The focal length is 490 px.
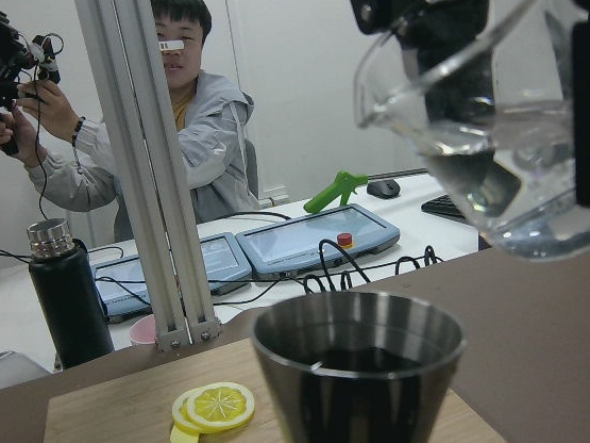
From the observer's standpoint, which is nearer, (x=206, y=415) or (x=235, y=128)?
(x=206, y=415)

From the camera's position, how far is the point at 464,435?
36.6 cm

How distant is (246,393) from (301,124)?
228.0cm

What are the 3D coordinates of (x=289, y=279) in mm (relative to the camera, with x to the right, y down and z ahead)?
(-9, 105, 893)

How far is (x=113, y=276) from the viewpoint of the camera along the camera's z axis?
0.946m

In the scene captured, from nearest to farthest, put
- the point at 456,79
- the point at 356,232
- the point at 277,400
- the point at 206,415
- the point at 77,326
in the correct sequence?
the point at 456,79
the point at 277,400
the point at 206,415
the point at 77,326
the point at 356,232

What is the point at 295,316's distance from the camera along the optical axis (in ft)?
0.793

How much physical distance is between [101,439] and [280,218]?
0.811 m

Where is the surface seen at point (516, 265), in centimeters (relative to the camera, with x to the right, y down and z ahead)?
(28.8, 5.7, 63.6)

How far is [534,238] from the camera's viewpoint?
118 millimetres

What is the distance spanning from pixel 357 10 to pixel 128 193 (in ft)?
1.237

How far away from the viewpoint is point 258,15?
238.1 centimetres

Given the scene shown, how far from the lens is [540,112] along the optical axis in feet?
0.332

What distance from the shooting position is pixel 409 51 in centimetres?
12.4

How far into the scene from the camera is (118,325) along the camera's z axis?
32.33 inches

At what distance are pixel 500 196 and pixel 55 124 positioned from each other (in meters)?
1.091

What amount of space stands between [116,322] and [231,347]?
1.300 feet

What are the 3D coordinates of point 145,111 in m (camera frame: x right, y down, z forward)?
(-0.139, -0.102, 0.465)

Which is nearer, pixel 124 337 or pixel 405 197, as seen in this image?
pixel 124 337

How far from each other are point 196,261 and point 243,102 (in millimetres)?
885

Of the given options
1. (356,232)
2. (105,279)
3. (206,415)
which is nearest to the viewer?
(206,415)

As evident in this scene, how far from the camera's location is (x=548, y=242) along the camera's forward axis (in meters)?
0.117

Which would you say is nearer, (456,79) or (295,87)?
(456,79)
